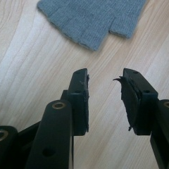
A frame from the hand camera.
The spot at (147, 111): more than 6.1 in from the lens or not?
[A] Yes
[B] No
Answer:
B
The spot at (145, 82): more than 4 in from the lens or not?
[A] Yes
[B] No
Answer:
B
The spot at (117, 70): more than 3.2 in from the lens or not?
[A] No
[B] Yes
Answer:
B
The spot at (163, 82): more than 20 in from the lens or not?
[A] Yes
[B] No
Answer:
B
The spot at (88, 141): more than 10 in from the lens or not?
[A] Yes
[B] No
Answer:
B
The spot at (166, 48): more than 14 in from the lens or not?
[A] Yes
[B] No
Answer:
B
